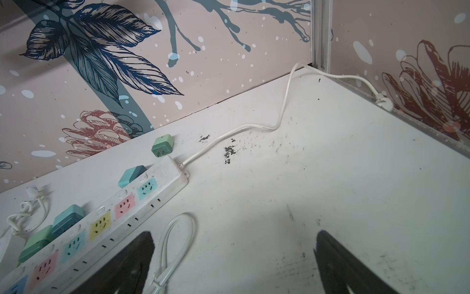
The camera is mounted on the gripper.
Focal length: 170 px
<question>how far is the power strip at pixel (69, 255) off the gripper line vertically in the hand cam
Use centimeters. Roughly is fine.</question>
<answer>down 16</answer>
<question>left or right for the blue block at pixel (133, 173)</question>
<answer>left</answer>
<question>how far do I still have to push forward to be even with the power strip at pixel (69, 255)
Use centimeters. Roughly is fine.</question>
<answer>9</answer>
